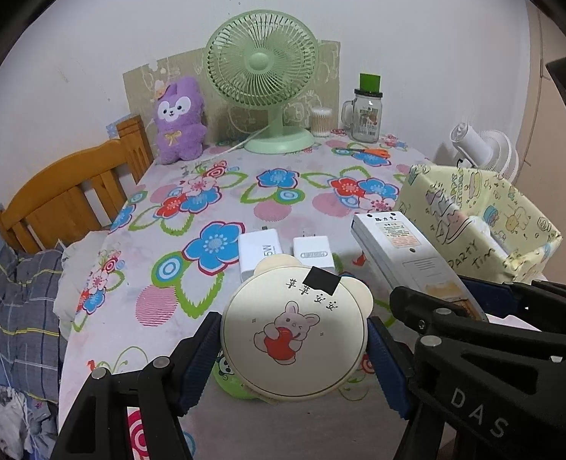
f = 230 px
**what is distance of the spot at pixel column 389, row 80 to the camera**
22.4 inches

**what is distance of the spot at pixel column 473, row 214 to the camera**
10.6 inches

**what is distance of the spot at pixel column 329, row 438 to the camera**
4.7 inches

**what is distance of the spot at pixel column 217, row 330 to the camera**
4.1 inches

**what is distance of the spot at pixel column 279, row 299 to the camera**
4.6 inches

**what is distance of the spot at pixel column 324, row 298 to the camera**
4.6 inches

